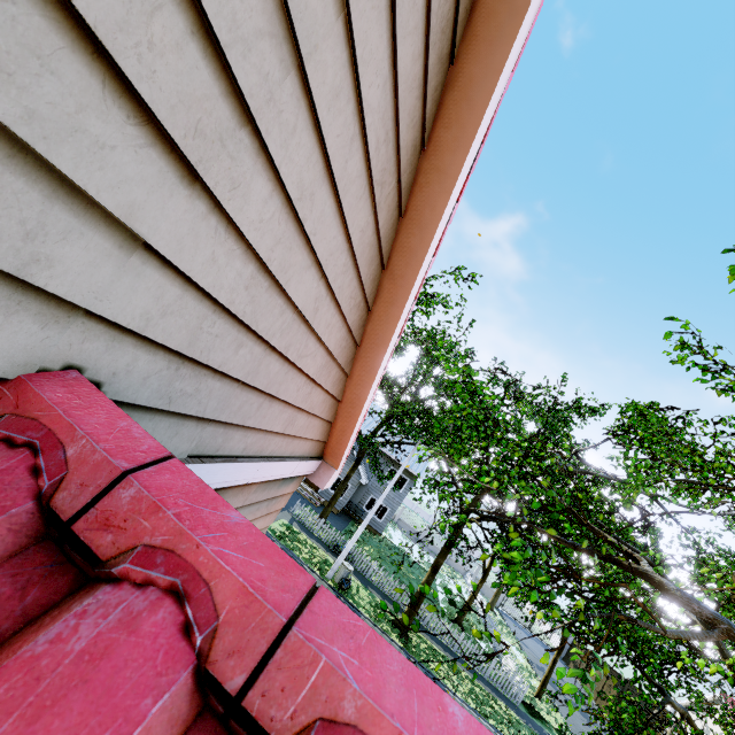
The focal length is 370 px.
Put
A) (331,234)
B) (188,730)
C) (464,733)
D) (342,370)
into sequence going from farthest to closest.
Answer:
(342,370) > (331,234) > (464,733) > (188,730)

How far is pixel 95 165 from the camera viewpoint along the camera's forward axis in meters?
0.85

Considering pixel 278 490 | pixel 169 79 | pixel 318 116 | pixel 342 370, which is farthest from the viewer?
pixel 278 490

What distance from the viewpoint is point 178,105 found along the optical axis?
3.04ft

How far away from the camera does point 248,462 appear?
2609mm

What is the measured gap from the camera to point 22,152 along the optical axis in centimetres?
74

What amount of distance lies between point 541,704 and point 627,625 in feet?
72.3

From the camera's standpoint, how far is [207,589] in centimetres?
77

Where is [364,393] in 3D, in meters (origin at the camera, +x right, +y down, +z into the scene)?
(-0.03, 0.26, 3.75)

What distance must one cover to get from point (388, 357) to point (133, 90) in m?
2.83

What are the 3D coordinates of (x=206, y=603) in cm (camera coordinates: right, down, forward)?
(-33, 49, 76)

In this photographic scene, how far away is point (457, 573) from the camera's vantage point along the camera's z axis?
1534 inches

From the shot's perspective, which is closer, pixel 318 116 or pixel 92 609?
pixel 92 609

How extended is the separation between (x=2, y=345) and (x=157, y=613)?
0.75 metres

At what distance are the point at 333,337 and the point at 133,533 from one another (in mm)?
2052

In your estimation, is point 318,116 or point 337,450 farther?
point 337,450

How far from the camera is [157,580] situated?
2.53 ft

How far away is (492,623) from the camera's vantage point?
27.8 meters

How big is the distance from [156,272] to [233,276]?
334 mm

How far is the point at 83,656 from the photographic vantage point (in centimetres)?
64

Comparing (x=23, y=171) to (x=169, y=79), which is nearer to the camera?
(x=23, y=171)

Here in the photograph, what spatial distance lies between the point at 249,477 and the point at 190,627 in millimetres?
2152

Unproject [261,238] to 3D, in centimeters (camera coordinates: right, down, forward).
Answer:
(-42, -51, 146)
